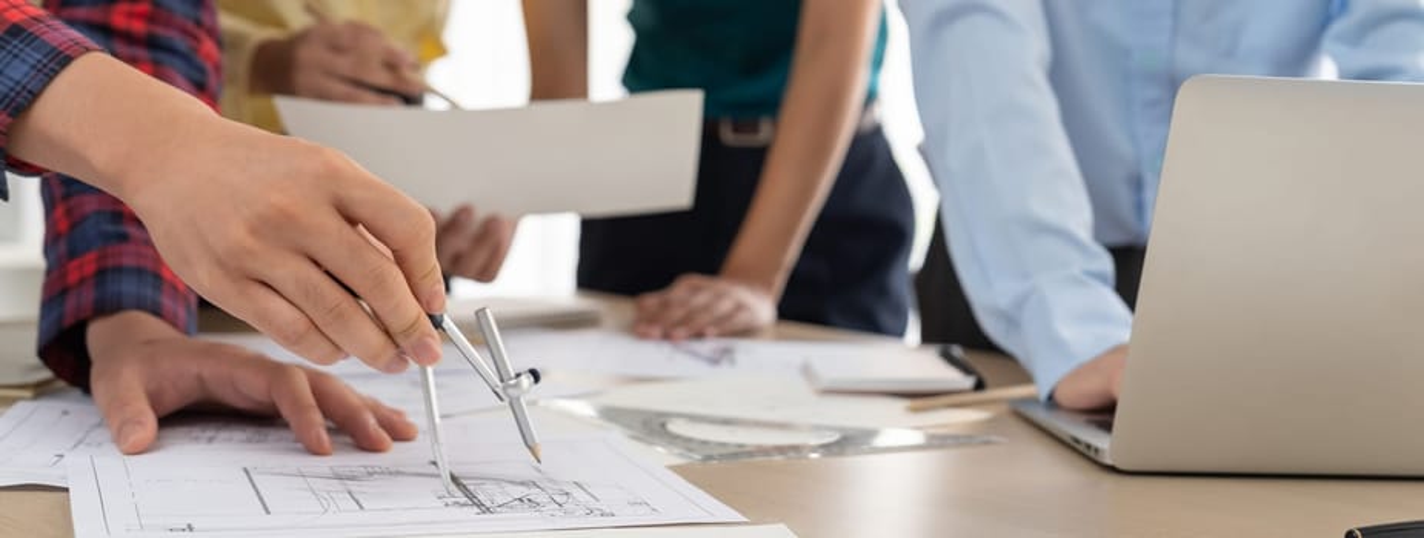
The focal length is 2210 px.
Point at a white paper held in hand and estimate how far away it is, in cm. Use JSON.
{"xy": [523, 151], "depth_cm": 167.4}
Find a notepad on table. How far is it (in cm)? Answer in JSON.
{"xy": [885, 371], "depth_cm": 154.4}
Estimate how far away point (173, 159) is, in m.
1.057
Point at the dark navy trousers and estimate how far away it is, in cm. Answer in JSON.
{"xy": [825, 265], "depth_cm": 219.6}
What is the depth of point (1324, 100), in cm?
116.2
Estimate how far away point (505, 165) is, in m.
1.686
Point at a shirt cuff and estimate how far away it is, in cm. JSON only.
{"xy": [103, 298], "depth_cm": 138.2}
